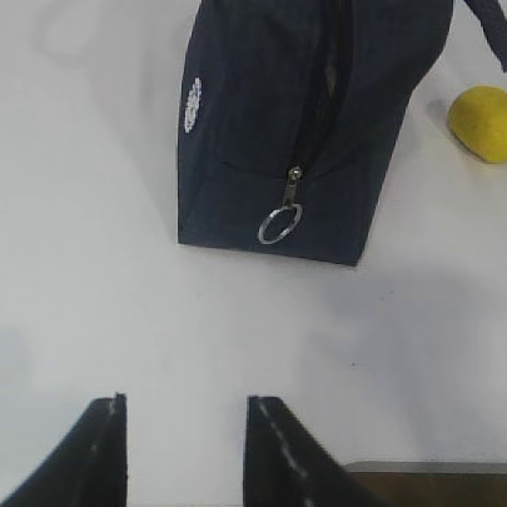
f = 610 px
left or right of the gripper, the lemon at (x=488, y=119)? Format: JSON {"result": "right"}
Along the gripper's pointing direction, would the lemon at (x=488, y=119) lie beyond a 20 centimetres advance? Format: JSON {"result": true}
